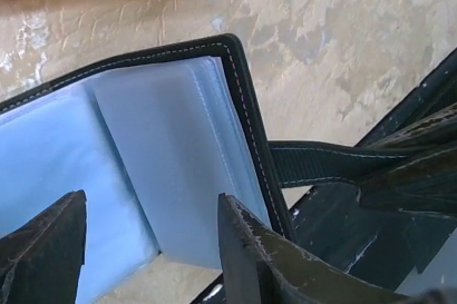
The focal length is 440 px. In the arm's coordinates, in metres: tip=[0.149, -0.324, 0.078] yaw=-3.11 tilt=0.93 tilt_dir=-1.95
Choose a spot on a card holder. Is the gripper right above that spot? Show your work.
Card holder: at (153, 131)
Where the gripper would land: (96, 182)
Offset right in the image ≈ 0.016 m
Offset up in the image ≈ 0.023 m
Image right, in the arm's axes = (cos(yaw), sin(yaw)) = (cos(-3.11), sin(-3.11)) = (-1.000, -0.032)
Image up, in the arm's axes = (-sin(yaw), cos(yaw)) = (0.032, -1.000)
Move = offset right × image right + offset up × image up = 0.016 × (-1.000, -0.032) + 0.023 × (0.032, -1.000) = (-0.015, -0.024) m
Target = tip + move = (0.149, -0.324) + (-0.015, -0.024) = (0.134, -0.348) m
Distance to move = √((-0.015)² + (-0.024)²) = 0.028 m
Lined up (within 0.02 m)? 0.028 ≥ 0.02, so no
